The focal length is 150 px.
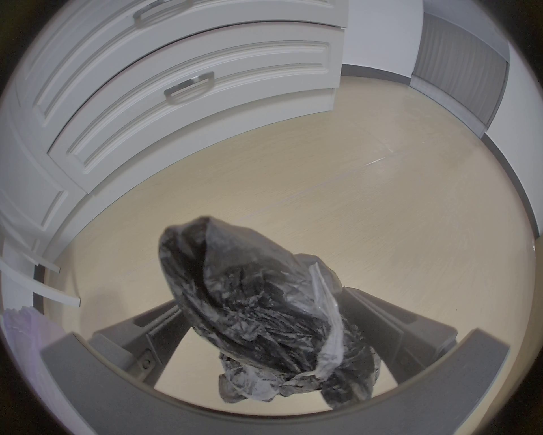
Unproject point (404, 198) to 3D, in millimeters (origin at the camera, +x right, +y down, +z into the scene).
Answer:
(259, -38, 224)

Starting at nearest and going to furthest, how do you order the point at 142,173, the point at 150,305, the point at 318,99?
the point at 150,305
the point at 142,173
the point at 318,99

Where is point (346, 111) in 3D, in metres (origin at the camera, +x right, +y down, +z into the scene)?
(0.259, -0.367, 0.405)

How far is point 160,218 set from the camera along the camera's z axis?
25.6cm

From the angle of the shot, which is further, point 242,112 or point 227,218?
point 242,112

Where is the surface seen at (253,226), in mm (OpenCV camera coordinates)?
(-28, 13, 227)

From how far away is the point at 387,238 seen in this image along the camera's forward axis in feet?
0.63

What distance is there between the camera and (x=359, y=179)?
25.3cm

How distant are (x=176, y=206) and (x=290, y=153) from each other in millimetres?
267

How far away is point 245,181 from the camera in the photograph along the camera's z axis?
276mm

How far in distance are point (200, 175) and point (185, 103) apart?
0.17 metres

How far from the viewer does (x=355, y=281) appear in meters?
0.17

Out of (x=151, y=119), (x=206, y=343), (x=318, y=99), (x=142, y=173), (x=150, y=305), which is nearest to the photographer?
(x=206, y=343)

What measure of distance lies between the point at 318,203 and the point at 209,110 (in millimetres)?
314

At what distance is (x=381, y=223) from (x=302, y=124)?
1.076 ft

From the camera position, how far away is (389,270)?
0.558ft

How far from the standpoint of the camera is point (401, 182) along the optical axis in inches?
9.56

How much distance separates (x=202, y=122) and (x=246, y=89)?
0.13m

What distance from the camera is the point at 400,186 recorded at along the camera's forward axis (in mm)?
238

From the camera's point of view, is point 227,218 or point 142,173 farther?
point 142,173

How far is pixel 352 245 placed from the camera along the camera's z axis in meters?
0.20

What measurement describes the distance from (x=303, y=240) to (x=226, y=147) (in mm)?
298

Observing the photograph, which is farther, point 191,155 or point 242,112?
point 191,155
